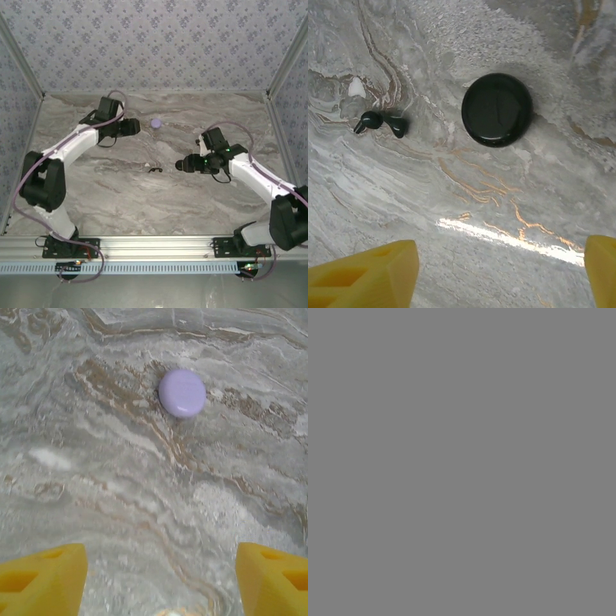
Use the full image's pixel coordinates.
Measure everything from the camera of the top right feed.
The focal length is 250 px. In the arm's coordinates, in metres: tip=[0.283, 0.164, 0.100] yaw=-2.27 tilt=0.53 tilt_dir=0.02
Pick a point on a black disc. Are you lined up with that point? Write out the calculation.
Black disc: pixel (497, 109)
Where the gripper would land: (545, 198)
Error right in the picture ≈ -0.026 m
Error up in the picture ≈ 0.060 m
Picture right, in the arm's axes = (cos(yaw), sin(yaw)) = (cos(-2.27), sin(-2.27)) = (-0.644, -0.765)
Picture up, in the arm's axes = (-sin(yaw), cos(yaw)) = (0.765, -0.644)
Move = error right · picture right + error up · picture up = -0.026 · (-0.644, -0.765) + 0.060 · (0.765, -0.644) = (0.063, -0.019) m
New position = tip + move = (0.283, 0.164) + (0.063, -0.019) = (0.346, 0.145) m
Length of the move = √(0.063² + (-0.019)²) = 0.066 m
Lined up (within 0.02 m)? 0.066 ≥ 0.02, so no
